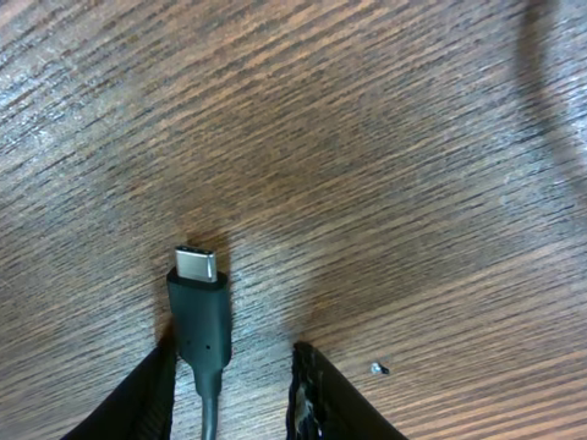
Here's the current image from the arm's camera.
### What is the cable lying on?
A wood-grain surface

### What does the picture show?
A black cable with a USB-C style plug lies on a brown wood-grain surface, with black gripper fingers at the bottom edge.

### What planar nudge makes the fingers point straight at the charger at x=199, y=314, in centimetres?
left by 0.8, up by 1.8

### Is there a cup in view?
No, there is no cup in view.

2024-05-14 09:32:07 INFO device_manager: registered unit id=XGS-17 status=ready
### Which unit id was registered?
XGS-17

